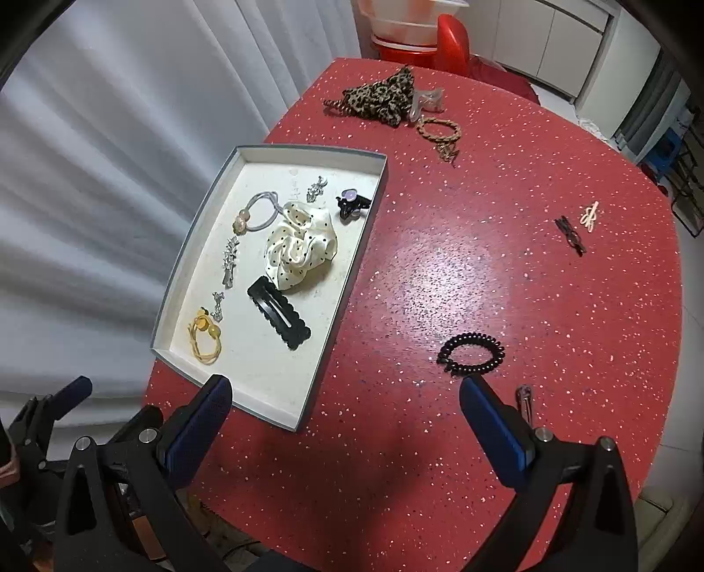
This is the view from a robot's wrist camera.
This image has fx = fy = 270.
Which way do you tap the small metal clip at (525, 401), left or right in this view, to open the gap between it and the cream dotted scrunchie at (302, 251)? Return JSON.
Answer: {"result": "right"}
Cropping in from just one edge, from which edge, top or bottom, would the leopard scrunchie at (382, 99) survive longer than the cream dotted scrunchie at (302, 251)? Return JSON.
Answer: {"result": "bottom"}
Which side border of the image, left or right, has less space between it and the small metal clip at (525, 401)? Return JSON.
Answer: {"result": "right"}
